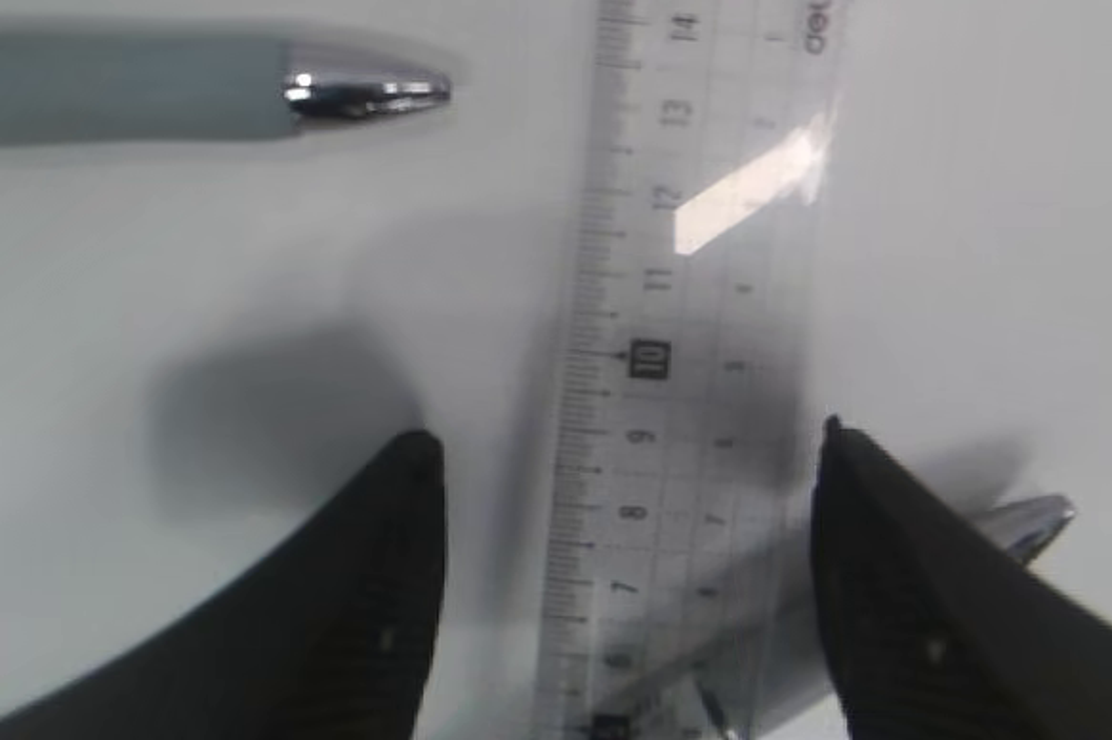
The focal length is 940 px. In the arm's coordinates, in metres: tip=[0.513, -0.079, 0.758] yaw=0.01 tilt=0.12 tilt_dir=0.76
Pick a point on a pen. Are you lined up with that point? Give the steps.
Pen: at (73, 86)
Going straight down, the gripper lands at: (627, 489)
Offset right in the picture ≈ -0.056 m
Offset up in the picture ≈ 0.053 m
Picture right, in the arm's axes = (cos(yaw), sin(yaw)) = (cos(0.01), sin(0.01)) = (1.000, 0.010)
Picture up, in the arm's axes = (-sin(yaw), cos(yaw)) = (-0.010, 1.000)
Move = offset right · picture right + offset up · picture up = -0.056 · (1.000, 0.010) + 0.053 · (-0.010, 1.000) = (-0.057, 0.052) m
Target = tip + move = (0.513, -0.079) + (-0.057, 0.052) = (0.456, -0.027) m
Length of the move = √((-0.057)² + 0.052²) = 0.077 m
Lined up (within 0.02 m)? 0.077 ≥ 0.02, so no
